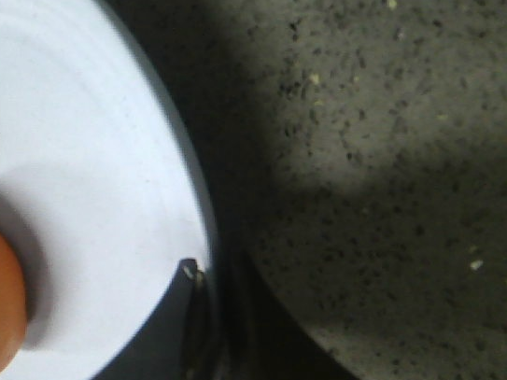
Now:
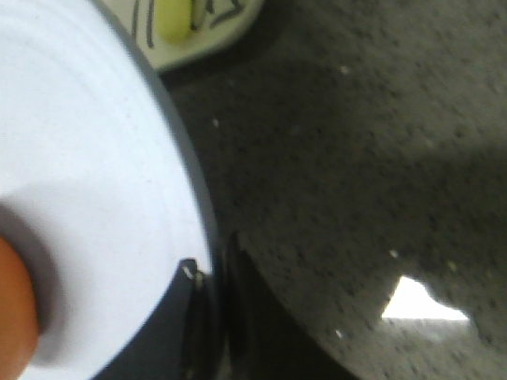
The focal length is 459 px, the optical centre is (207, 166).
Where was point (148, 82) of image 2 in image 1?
moved
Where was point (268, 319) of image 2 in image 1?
on the gripper
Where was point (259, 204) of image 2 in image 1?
hidden
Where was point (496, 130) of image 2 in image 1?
out of view
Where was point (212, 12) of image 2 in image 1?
out of view
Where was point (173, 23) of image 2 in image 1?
out of view
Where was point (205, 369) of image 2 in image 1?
on the gripper
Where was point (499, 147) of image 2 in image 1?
out of view
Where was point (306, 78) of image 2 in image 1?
out of view
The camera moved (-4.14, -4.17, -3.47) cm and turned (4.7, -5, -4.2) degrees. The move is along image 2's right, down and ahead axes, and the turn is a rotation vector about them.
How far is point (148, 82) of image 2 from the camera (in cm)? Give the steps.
Match in image 1: it moved, so can't triangulate
Depth ~ 10.6 cm
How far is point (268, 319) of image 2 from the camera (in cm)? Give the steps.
Match in image 1: it moves with the camera, so can't triangulate
Depth ~ 8.3 cm
